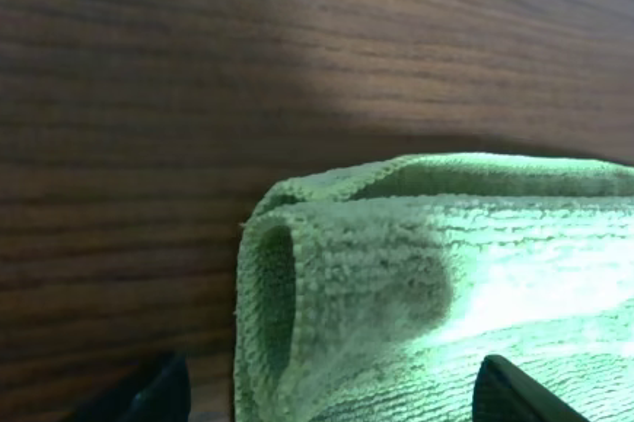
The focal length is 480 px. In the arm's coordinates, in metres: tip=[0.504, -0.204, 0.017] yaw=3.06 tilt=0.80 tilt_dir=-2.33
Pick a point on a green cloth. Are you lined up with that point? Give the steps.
Green cloth: at (592, 268)
Going straight down, the gripper lands at: (324, 376)
Offset right in the image ≈ 0.088 m
Offset up in the image ≈ 0.022 m
Image right, in the arm's axes = (cos(yaw), sin(yaw)) = (cos(3.06), sin(3.06)) = (-0.997, 0.082)
Image up, in the arm's axes = (-sin(yaw), cos(yaw)) = (-0.082, -0.997)
Move = offset right × image right + offset up × image up = 0.088 × (-0.997, 0.082) + 0.022 × (-0.082, -0.997) = (-0.090, -0.015) m
Target = tip + move = (0.504, -0.204) + (-0.090, -0.015) = (0.414, -0.219) m
Distance to move = √((-0.090)² + (-0.015)²) = 0.091 m
Lined up (within 0.02 m)? 0.091 ≥ 0.02, so no
